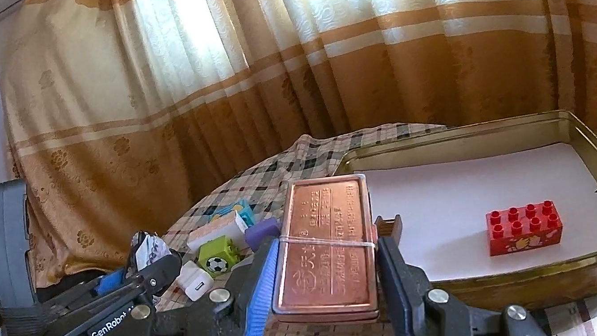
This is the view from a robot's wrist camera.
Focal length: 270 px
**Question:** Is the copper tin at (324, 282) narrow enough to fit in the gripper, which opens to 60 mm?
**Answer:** yep

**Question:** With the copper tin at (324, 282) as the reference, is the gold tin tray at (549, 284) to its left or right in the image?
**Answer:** right

